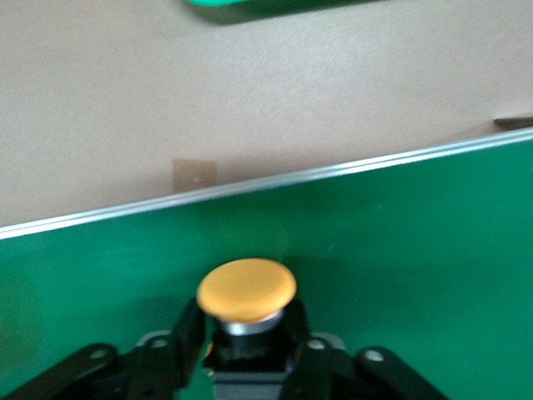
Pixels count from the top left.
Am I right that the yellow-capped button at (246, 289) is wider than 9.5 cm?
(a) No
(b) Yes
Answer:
a
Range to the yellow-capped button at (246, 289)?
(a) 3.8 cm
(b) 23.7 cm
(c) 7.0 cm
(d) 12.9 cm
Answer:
d
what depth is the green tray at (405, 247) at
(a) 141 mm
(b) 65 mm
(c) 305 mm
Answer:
a
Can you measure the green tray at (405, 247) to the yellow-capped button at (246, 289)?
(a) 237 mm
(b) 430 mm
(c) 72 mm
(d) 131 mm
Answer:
c
